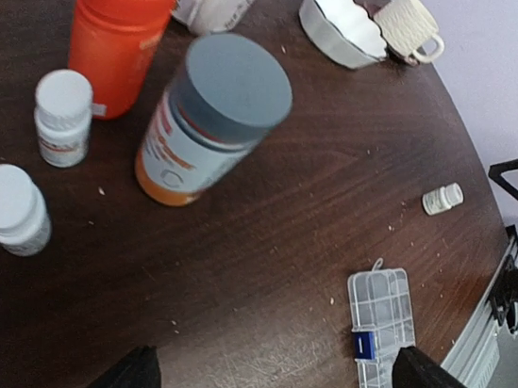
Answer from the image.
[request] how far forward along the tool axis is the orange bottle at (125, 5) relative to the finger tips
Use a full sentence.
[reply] Projected onto the approach axis, the distance from the fingertips to the orange bottle at (125, 5) comes to 7.5 cm.
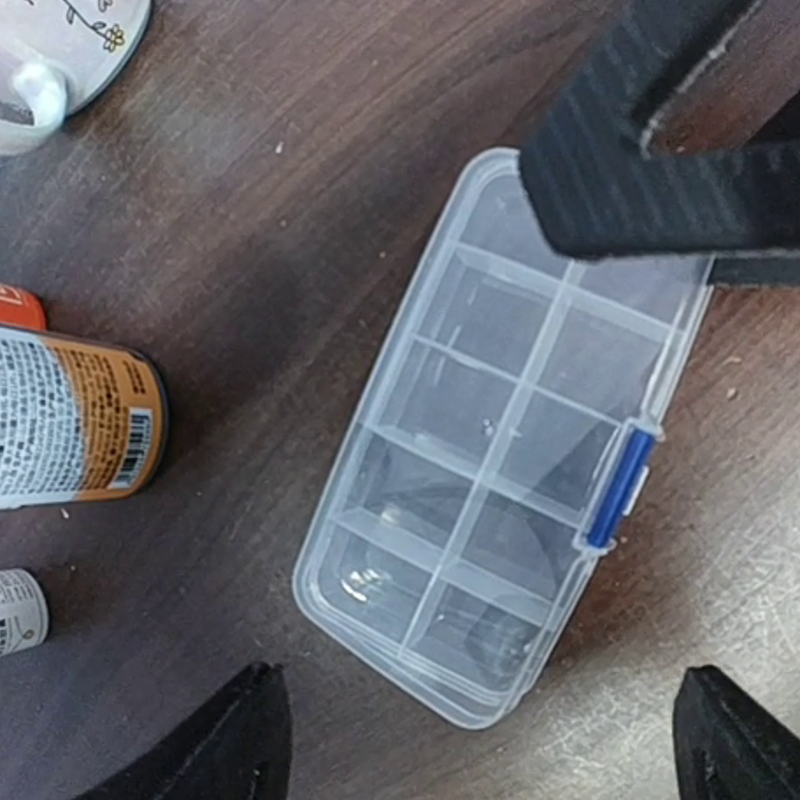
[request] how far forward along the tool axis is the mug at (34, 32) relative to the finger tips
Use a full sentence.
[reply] Projected onto the approach axis, the distance from the fingertips to the mug at (34, 32) comes to 13.3 cm.
